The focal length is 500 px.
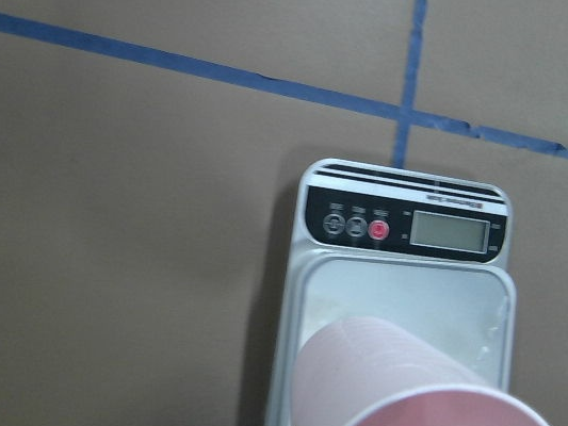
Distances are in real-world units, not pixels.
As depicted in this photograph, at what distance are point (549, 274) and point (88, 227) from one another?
0.321m

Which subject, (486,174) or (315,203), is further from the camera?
(486,174)

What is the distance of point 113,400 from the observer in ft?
0.931

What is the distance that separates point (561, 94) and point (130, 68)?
1.004ft

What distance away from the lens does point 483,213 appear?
1.077 ft

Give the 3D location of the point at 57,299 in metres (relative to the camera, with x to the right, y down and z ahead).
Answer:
(-0.127, 0.049, 0.274)

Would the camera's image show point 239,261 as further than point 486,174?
No

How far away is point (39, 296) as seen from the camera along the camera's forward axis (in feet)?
0.890

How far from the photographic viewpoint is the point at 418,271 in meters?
0.300

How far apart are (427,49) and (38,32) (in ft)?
0.800

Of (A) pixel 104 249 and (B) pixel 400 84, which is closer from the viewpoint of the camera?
(A) pixel 104 249

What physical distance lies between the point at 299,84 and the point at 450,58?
0.366 ft

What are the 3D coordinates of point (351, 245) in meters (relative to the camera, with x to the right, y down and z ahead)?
(0.041, 0.020, 0.304)

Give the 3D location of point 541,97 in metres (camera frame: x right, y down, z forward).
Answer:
(0.187, -0.084, 0.367)

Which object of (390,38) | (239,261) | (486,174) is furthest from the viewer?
(486,174)

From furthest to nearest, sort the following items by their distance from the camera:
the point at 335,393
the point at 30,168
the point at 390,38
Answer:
the point at 390,38 > the point at 30,168 > the point at 335,393

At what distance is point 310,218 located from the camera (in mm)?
297

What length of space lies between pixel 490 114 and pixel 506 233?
0.281 feet

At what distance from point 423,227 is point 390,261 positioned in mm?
40

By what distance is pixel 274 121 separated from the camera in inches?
12.14

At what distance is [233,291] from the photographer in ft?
0.995

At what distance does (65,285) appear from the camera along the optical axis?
27.5 centimetres

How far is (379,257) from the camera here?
291 mm
